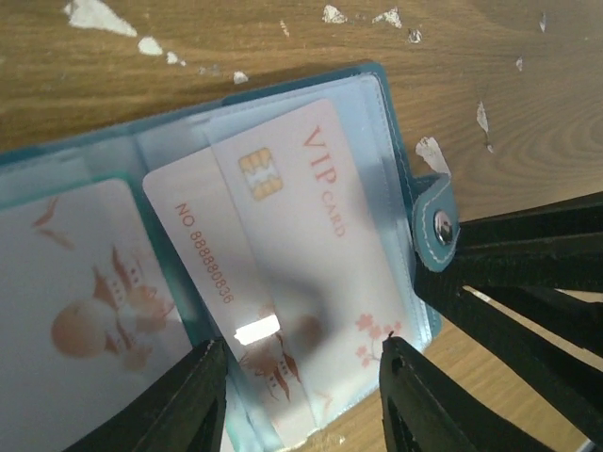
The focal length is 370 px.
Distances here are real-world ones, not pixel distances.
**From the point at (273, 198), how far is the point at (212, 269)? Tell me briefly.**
About 0.024 m.

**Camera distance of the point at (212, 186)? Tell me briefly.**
0.087 m.

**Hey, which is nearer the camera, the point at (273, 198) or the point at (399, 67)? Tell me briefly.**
the point at (273, 198)

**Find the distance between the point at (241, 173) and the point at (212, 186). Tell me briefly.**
Roughly 0.008 m.

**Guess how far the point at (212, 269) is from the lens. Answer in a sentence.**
It's about 0.089 m away.

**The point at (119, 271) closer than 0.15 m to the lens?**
Yes

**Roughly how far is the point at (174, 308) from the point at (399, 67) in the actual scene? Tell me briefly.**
Around 0.108 m.

